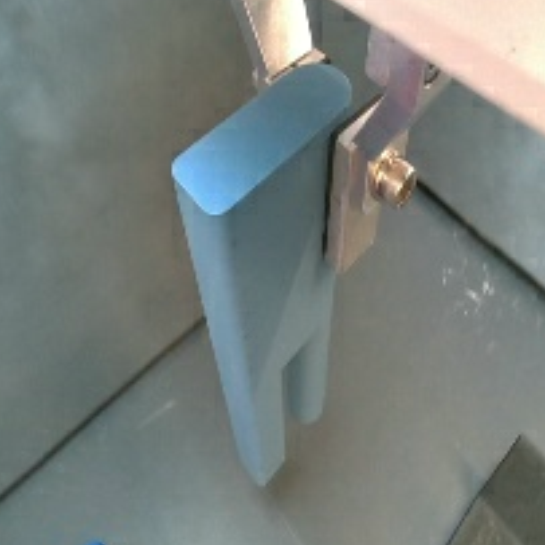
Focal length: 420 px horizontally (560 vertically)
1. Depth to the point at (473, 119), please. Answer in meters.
It's 0.373 meters away.
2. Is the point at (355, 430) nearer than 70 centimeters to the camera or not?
yep
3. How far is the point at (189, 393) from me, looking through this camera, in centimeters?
The camera is 31.0 centimeters from the point at (189, 393).
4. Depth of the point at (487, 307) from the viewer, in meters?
Close to 0.338 meters.
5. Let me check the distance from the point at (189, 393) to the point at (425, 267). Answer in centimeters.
Straight line: 21.2 centimeters.
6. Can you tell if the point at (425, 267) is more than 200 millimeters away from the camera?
yep
